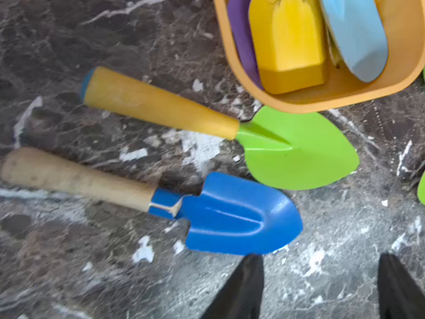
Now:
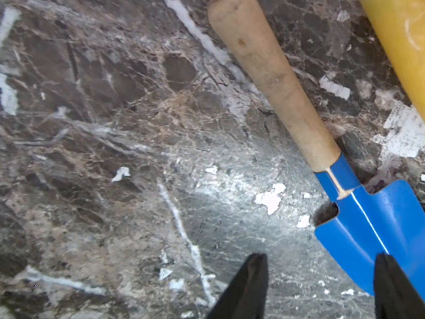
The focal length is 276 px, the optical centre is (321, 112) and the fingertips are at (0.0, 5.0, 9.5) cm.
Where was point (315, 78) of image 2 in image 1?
[115, 159]
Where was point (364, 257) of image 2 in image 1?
[235, 236]
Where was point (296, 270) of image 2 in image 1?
[199, 281]
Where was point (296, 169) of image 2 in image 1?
[147, 219]
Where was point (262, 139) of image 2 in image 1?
[108, 220]
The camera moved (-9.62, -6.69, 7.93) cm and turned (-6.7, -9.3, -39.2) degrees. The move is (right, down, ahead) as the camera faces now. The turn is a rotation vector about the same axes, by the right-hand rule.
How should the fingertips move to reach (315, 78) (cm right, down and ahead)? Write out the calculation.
In image 1: (115, 159)
Lens distortion: small
With the camera's turn undone = (115, 159) rotated by (6.7, 9.3, 39.2) degrees = (198, 11)
Shift in x = 198 - 315 = -117 px
Pixels from centre = 198 - 321 = -123 px
Depth = (focal length * move right - pixels from centre * move ahead) / shift = (276 * (-9.62) - (-123) * 7.93) / (-117) = (-2655.12 - (-975.39)) / (-117) = -1679.73 / (-117) = 14.4 cm
Right of the camera = (x - centre x) * depth / focal length = (315 - 321) * 14.4 / 276 = -0.3 cm
Down from the camera = (y - centre y) * depth / focal length = (78 - 112) * 14.4 / 276 = -1.8 cm
Offset = (right, down, depth) - fingertips = (-0.3, -1.8, 14.4) - (0.0, 5.0, 9.5) = (-0.3, -6.8, 4.9) cm
Between the fingers? no
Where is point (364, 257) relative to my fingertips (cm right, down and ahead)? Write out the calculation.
In image 1: (235, 236)
Lens distortion: small
With the camera's turn undone = (235, 236) rotated by (6.7, 9.3, 39.2) degrees = (238, 136)
Shift in x = 238 - 364 = -126 px
Pixels from centre = 238 - 321 = -83 px
Depth = (focal length * move right - pixels from centre * move ahead) / shift = (276 * (-9.62) - (-83) * 7.93) / (-126) = (-2655.12 - (-658.19)) / (-126) = -1996.93 / (-126) = 15.8 cm
Right of the camera ~ 2.5 cm
Down from the camera ~ 7.8 cm
Offset = (right, down, depth) - fingertips = (2.5, 7.8, 15.8) - (0.0, 5.0, 9.5) = (2.5, 2.8, 6.3) cm
Between the fingers? no
